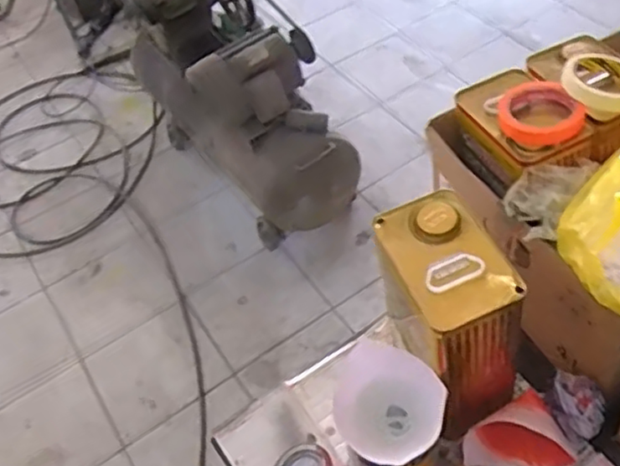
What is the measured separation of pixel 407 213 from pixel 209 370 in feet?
3.503

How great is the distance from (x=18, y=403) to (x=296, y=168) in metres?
0.885

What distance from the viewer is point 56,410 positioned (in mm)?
1698

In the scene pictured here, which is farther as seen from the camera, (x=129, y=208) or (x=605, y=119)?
(x=129, y=208)

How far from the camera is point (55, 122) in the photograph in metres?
2.269

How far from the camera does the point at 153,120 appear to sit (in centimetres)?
228.5

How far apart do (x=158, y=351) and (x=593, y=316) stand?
1273mm

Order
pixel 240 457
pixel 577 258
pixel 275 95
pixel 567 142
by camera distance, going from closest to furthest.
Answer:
pixel 577 258 → pixel 567 142 → pixel 240 457 → pixel 275 95

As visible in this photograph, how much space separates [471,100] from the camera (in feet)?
2.721

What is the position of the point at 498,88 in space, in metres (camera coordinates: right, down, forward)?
(0.241, -0.185, 0.822)

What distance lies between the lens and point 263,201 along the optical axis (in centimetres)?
171.7

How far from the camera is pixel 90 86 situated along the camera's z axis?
2.344 m

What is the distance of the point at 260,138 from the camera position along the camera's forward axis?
1617 mm

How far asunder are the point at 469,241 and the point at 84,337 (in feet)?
4.386

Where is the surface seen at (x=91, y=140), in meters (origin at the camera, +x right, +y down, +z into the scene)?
(-0.697, -0.301, 2.257)

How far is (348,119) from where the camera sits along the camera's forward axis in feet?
7.181

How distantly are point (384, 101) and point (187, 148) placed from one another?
658mm

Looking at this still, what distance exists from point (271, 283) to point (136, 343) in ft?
1.208

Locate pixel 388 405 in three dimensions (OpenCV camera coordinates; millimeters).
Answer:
(87, 189, 723)

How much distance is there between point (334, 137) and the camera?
1.601 meters

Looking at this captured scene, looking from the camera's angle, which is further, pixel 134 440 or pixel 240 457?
pixel 134 440

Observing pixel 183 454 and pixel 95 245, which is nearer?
pixel 183 454

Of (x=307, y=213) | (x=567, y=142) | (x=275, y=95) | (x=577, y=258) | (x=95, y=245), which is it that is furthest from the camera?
(x=95, y=245)
